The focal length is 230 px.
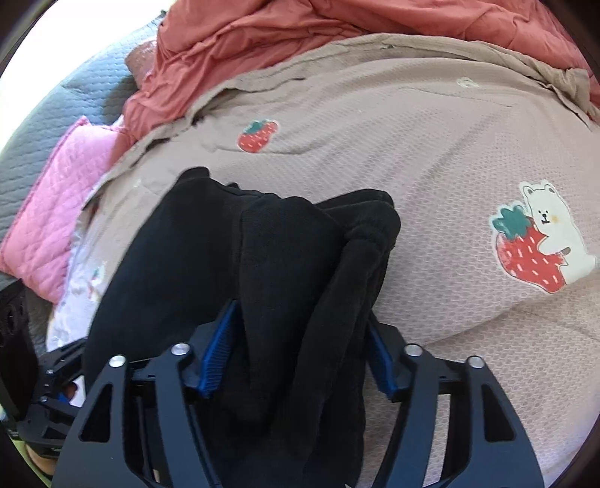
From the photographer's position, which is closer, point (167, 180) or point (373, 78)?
point (373, 78)

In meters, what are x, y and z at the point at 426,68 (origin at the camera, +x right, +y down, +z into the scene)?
(0.157, -0.217, 0.184)

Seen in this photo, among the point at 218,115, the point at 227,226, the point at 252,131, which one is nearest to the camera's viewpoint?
the point at 227,226

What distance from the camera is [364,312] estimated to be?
92 mm

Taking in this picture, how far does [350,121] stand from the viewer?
20.1 cm

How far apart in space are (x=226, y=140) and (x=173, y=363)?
29.6 centimetres

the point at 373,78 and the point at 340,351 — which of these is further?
the point at 373,78

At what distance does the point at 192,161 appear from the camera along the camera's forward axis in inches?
11.76

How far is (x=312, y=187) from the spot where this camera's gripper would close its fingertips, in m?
0.10

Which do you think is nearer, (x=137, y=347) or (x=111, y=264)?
(x=137, y=347)

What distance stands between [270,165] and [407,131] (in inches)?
5.34

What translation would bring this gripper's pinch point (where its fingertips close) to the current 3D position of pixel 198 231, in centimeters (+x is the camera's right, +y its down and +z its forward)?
(-6.4, -4.6, 0.7)

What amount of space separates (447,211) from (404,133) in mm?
89

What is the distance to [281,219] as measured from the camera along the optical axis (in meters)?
0.10

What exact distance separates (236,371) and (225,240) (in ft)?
0.24

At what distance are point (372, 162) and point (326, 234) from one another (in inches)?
4.20

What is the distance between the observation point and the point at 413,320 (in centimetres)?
10.8

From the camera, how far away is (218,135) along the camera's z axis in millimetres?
302

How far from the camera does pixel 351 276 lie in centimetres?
8.7

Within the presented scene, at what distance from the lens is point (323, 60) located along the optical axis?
26.0 centimetres

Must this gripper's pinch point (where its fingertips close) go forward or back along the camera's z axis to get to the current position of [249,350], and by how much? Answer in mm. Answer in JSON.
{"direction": "back", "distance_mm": 44}

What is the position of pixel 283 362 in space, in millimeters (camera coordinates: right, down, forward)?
(-6, 45, 82)

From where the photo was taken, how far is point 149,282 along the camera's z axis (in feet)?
0.40

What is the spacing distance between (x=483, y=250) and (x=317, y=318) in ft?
0.35

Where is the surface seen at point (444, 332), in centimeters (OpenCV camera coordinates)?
(7.7, 4.5, 9.6)

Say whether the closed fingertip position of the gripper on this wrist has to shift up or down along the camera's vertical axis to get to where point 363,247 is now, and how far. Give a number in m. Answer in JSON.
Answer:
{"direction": "up", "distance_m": 0.036}

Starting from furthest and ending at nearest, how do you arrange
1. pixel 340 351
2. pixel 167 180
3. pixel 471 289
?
pixel 167 180
pixel 471 289
pixel 340 351
